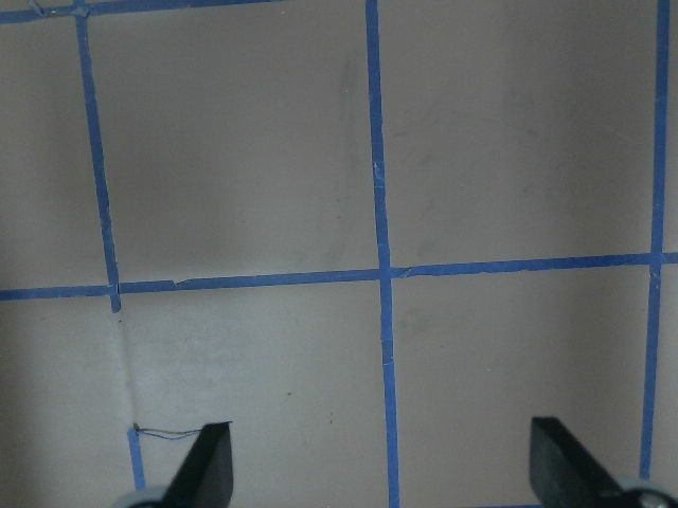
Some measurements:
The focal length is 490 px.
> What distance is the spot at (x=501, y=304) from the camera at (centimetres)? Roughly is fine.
Around 44 cm.
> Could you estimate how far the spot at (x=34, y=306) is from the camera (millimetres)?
455 mm.
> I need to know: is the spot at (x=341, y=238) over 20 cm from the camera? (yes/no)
yes
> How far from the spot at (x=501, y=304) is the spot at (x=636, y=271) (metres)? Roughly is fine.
Close to 0.12 m.
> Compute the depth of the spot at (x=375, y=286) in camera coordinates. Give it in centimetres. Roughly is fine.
Roughly 44 cm from the viewpoint.
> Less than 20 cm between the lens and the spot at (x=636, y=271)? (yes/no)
no
